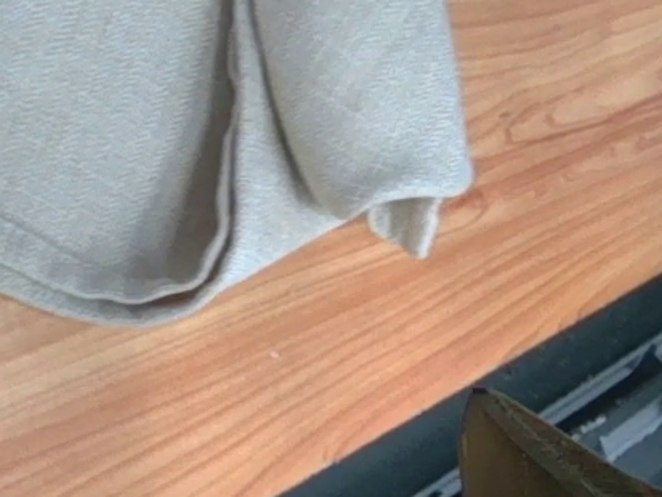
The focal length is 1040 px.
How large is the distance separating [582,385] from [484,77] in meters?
0.141

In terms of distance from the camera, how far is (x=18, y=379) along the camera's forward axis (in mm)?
222

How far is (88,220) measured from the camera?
0.233 metres

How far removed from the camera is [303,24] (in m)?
0.256

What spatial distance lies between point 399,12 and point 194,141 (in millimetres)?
60

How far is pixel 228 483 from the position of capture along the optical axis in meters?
0.269

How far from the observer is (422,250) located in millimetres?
295

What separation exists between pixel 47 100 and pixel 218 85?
0.162 ft

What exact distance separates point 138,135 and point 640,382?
0.260 meters

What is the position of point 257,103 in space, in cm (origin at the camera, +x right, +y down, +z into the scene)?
(-2.0, -3.7, 26.6)

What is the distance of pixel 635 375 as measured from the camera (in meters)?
0.429

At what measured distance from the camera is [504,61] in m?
0.343

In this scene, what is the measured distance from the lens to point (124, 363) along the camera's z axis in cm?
24.3

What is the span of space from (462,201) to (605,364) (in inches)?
5.26

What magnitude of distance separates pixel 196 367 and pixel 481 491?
5.27 inches

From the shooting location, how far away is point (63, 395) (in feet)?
0.758

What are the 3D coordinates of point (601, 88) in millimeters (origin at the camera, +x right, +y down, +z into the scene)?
(95, -57, 386)

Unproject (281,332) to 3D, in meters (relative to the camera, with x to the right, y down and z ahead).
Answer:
(-0.014, 0.023, 0.279)
